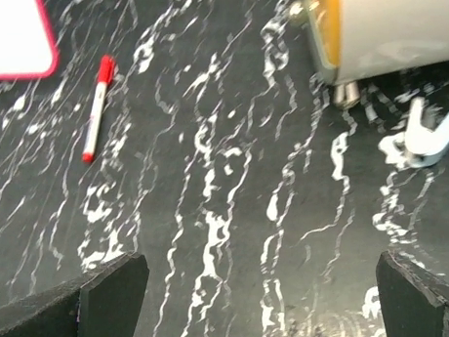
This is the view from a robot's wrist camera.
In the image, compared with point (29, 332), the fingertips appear higher.
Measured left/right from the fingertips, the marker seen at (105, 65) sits 19.4 cm left.
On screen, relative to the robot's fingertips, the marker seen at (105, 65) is higher.
